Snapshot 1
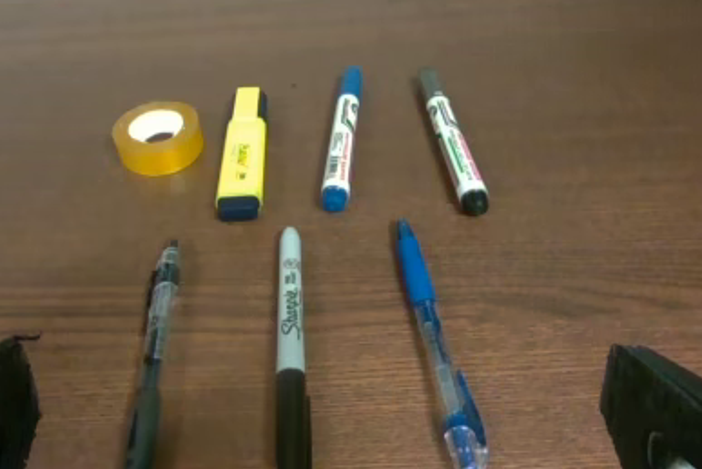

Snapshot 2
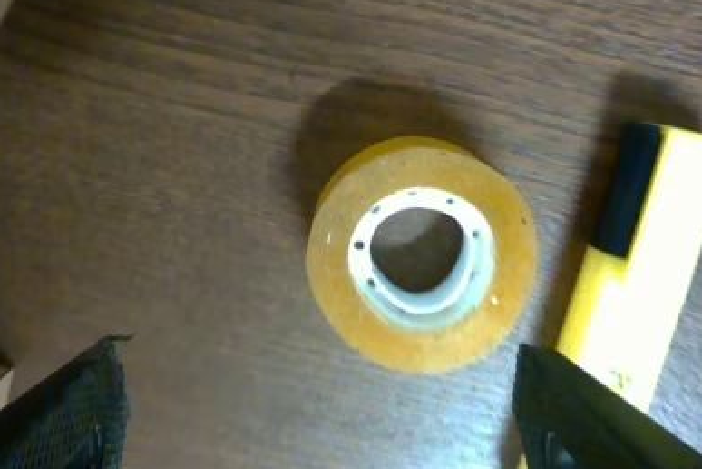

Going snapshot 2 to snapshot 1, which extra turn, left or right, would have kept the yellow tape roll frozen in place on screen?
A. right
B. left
B.

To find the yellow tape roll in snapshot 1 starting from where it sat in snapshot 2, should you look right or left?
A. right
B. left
B.

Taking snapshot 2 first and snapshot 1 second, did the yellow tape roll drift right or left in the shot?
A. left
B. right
A.

